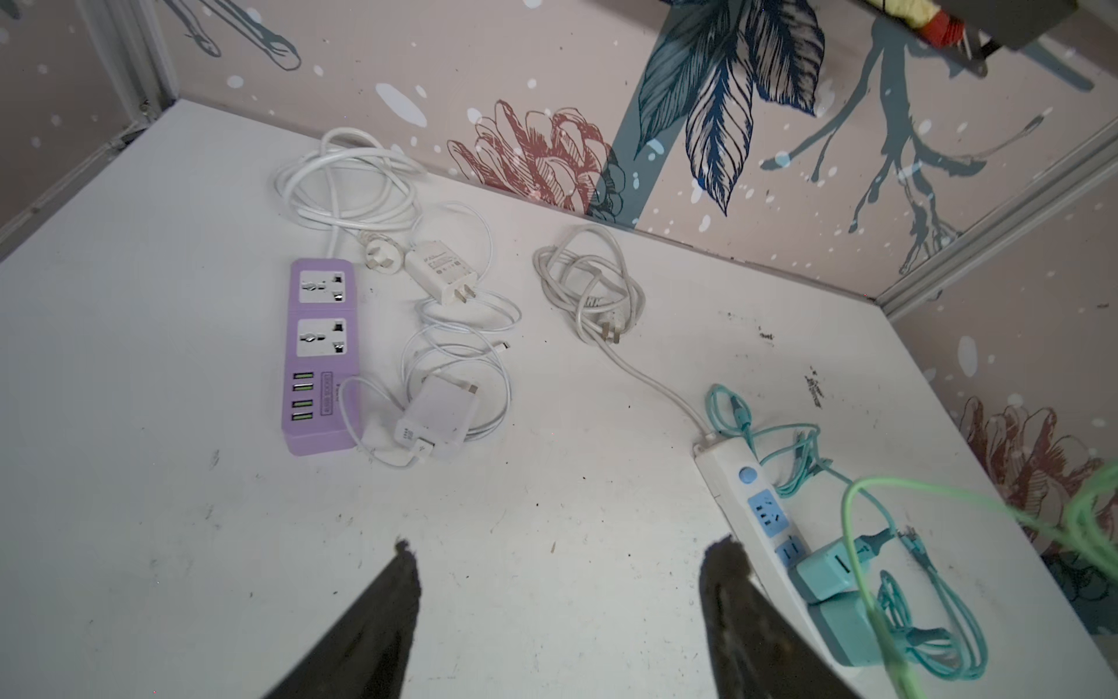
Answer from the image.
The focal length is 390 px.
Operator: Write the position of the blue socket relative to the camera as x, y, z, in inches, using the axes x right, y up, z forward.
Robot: (7.8, -6.0, 14.5)
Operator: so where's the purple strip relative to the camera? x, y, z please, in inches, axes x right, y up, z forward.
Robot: (-7.2, -0.5, 11.8)
